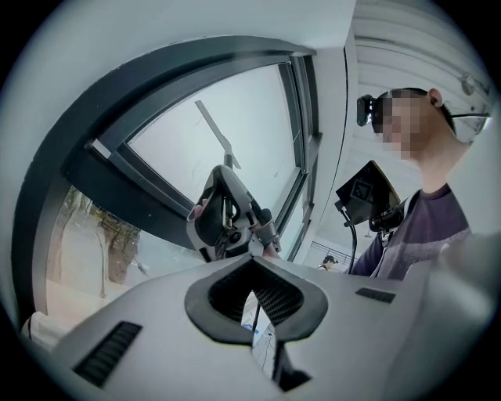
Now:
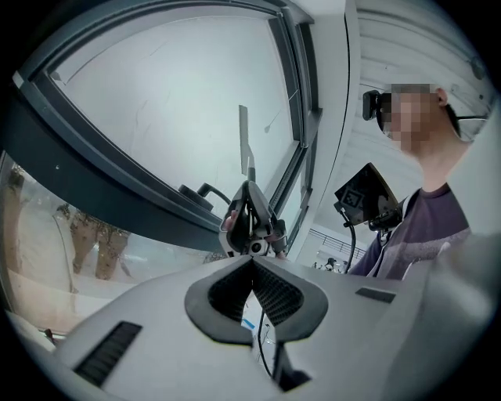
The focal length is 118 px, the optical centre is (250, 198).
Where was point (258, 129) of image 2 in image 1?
[268, 166]
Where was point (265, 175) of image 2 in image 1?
[272, 199]
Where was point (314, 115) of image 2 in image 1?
[314, 140]
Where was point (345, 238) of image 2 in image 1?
[346, 250]
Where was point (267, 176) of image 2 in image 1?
[273, 200]
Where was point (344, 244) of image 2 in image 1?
[347, 257]
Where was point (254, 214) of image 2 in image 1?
moved
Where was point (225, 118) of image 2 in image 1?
[246, 165]
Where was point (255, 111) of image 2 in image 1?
[266, 153]
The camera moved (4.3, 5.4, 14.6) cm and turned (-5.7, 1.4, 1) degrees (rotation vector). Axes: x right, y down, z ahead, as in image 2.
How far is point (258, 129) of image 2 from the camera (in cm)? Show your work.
In image 1: (268, 166)
Lens distortion: too large to triangulate
Depth: about 45.3 cm
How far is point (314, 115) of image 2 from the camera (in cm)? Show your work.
In image 1: (314, 140)
Lens distortion: too large to triangulate
Depth: about 97.3 cm
